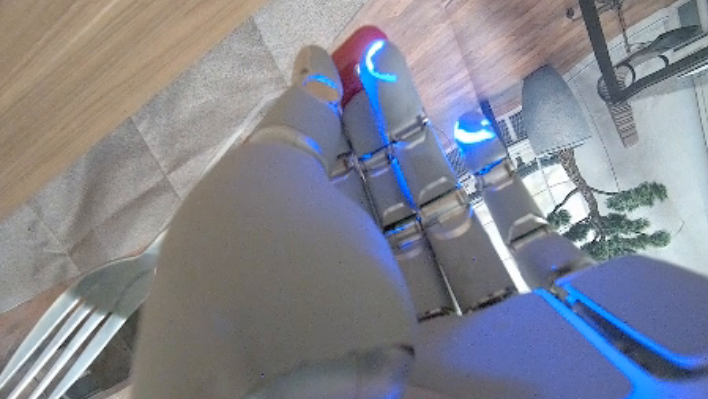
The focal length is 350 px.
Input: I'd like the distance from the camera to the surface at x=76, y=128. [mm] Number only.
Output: 421
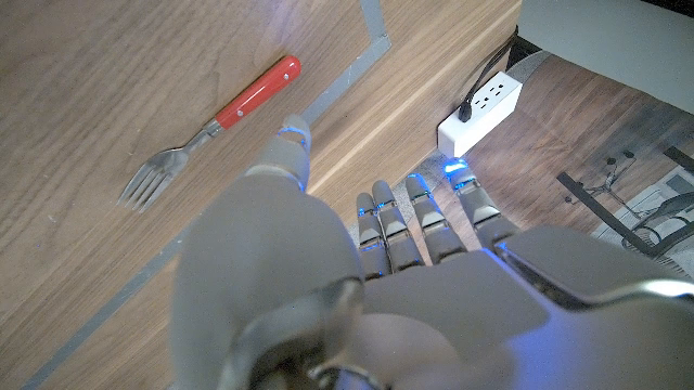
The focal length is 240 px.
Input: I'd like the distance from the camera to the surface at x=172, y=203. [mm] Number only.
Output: 250
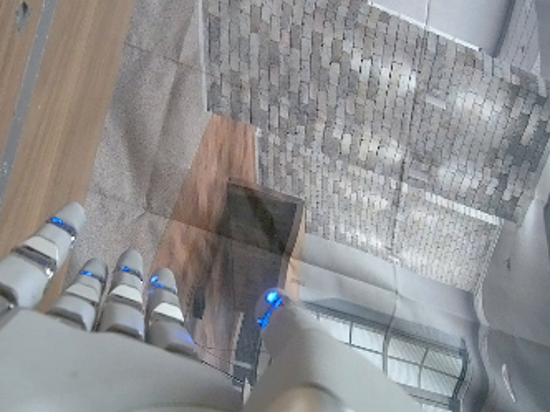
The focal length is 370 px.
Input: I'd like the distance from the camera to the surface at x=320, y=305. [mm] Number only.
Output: 581
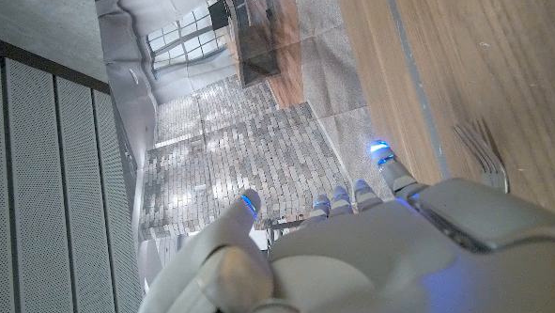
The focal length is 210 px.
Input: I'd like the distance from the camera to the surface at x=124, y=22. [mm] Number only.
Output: 779
